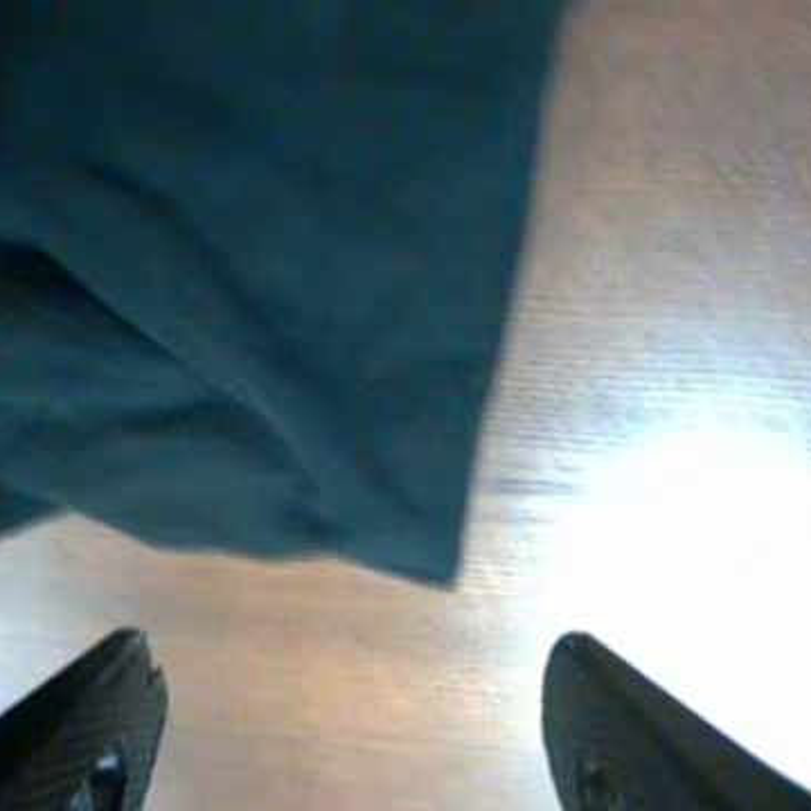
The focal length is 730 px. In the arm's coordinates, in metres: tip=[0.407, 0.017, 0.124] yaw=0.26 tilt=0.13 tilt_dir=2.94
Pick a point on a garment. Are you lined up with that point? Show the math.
Garment: at (88, 244)
Spot straight below the gripper: (402, 360)
Gap right in the picture ≈ -0.088 m
Gap up in the picture ≈ 0.034 m
Picture right, in the arm's axes = (cos(yaw), sin(yaw)) = (cos(0.26), sin(0.26)) = (0.966, 0.257)
Picture up, in the arm's axes = (-sin(yaw), cos(yaw)) = (-0.257, 0.966)
Move = gap right × picture right + gap up × picture up = -0.088 × (0.966, 0.257) + 0.034 × (-0.257, 0.966) = (-0.094, 0.010) m
Target = tip + move = (0.407, 0.017) + (-0.094, 0.010) = (0.313, 0.027) m
Distance to move = √((-0.094)² + 0.010²) = 0.095 m
Lined up (within 0.02 m)? 0.095 ≥ 0.02, so no
